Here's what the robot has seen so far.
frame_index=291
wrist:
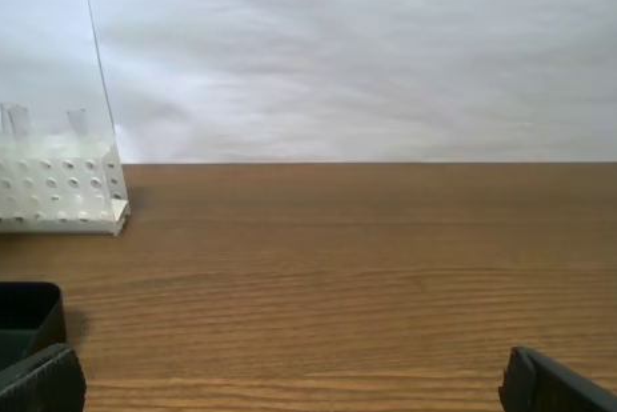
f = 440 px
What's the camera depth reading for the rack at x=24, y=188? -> Estimated at 426 mm.
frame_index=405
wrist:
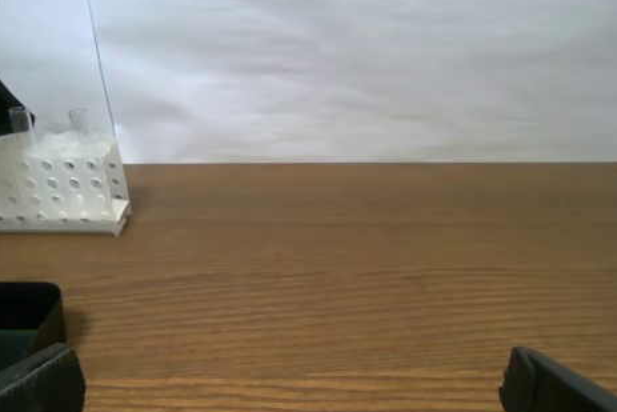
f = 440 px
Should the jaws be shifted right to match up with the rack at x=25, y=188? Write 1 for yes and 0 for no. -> 0
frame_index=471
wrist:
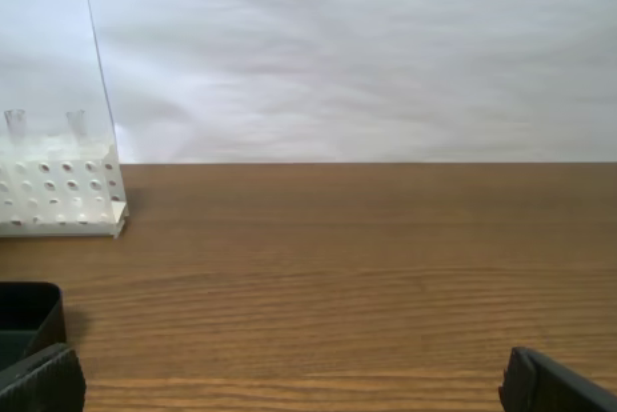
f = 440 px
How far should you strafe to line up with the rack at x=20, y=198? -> Estimate: 292 mm left.
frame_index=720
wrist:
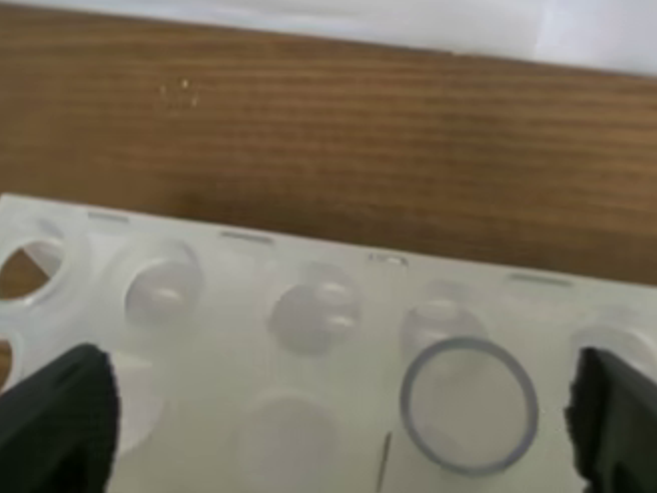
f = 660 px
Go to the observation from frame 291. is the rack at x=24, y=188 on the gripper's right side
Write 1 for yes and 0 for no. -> 0
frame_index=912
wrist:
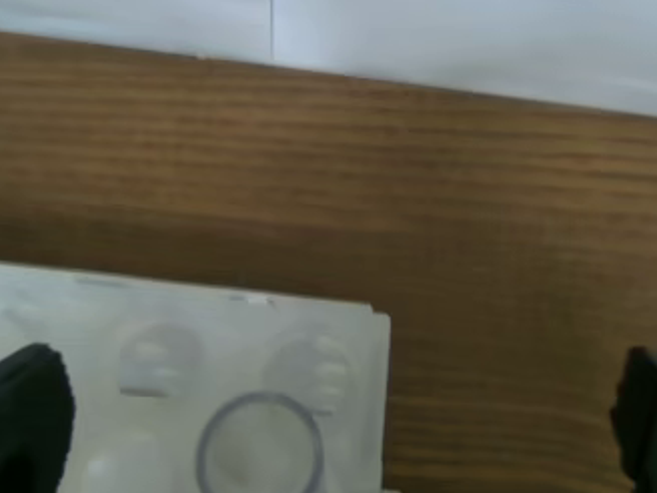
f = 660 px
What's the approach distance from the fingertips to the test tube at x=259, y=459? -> Around 7 mm forward.
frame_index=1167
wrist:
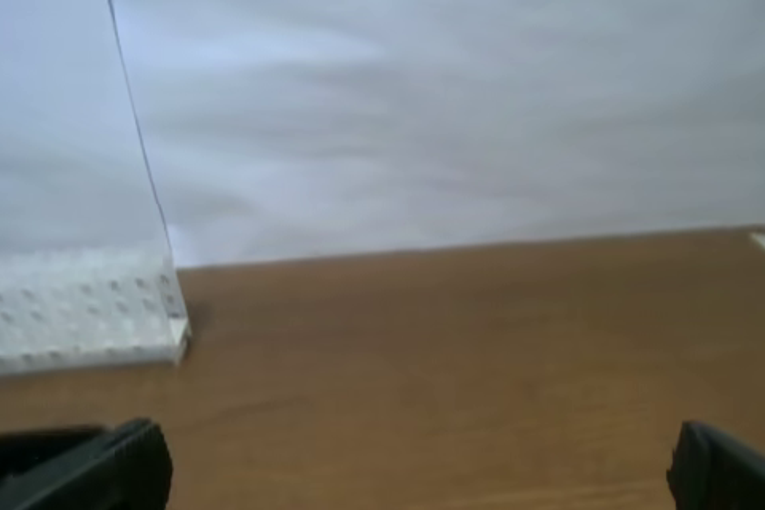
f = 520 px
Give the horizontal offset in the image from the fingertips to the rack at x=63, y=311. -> Around 316 mm left.
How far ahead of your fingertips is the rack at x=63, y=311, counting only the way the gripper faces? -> That'd be 261 mm.
